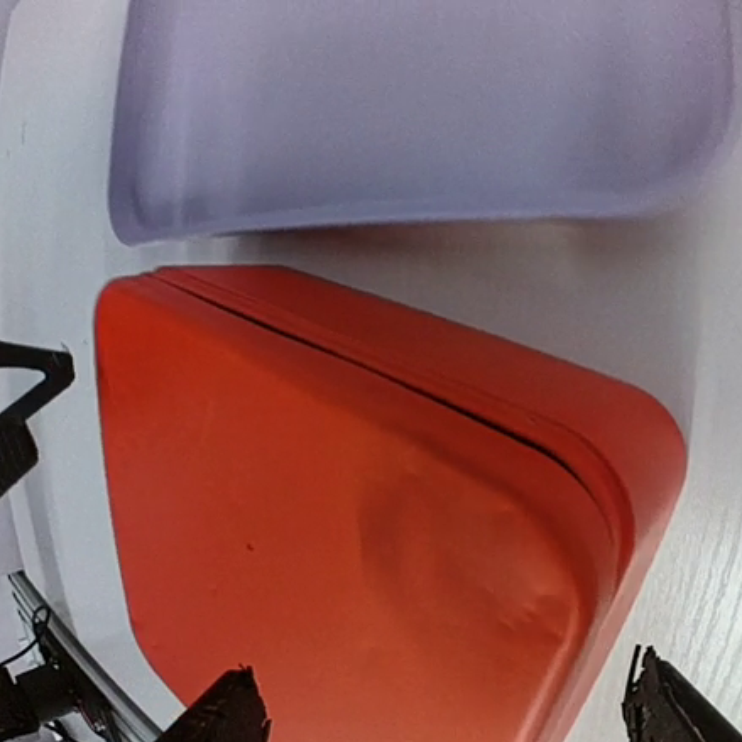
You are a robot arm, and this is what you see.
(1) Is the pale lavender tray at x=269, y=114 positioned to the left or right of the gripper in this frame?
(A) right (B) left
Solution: (B) left
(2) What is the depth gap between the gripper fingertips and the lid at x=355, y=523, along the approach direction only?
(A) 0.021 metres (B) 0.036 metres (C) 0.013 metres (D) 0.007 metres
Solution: (B) 0.036 metres
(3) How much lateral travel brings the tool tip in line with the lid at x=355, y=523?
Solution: 0.018 metres to the left
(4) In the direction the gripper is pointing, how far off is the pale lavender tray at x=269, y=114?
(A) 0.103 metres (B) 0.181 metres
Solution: (B) 0.181 metres
